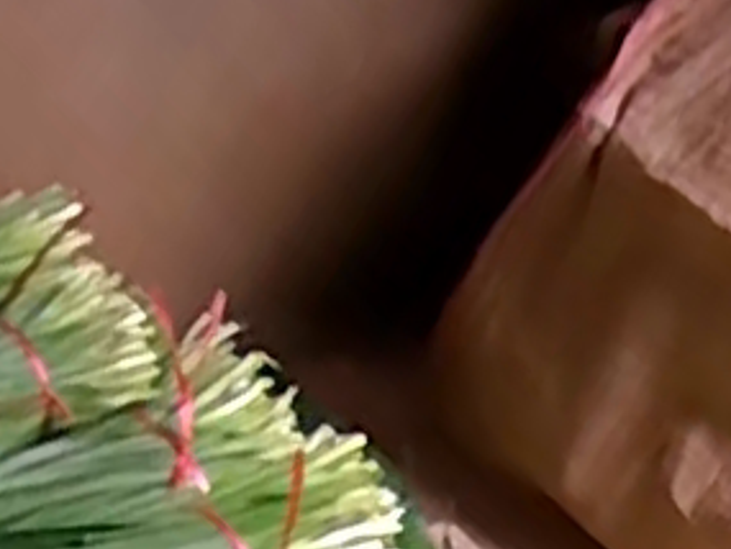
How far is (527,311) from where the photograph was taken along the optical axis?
4.029 ft

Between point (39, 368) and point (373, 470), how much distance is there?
9.35 inches

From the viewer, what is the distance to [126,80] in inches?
55.21

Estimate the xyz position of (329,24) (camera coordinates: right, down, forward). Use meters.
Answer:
(-0.034, -0.242, 1.442)

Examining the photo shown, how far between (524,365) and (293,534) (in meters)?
0.459

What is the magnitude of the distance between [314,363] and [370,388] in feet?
0.186

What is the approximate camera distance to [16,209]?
3.295ft

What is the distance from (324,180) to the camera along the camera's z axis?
159.1cm

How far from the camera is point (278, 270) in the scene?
161.9 cm

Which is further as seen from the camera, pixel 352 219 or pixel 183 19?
pixel 352 219

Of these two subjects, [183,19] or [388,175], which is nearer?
[183,19]

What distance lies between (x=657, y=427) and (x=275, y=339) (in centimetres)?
36.8

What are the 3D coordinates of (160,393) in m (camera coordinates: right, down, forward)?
(-0.139, 0.081, 1.004)

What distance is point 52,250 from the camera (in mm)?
978

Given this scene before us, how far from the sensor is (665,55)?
1217mm

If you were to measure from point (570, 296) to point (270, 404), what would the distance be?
1.154 ft

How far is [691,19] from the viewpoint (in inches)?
48.18

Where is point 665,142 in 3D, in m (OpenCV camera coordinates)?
(0.239, -0.105, 1.168)

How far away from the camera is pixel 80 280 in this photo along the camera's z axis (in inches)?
38.79

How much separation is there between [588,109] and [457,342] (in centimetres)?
23.5
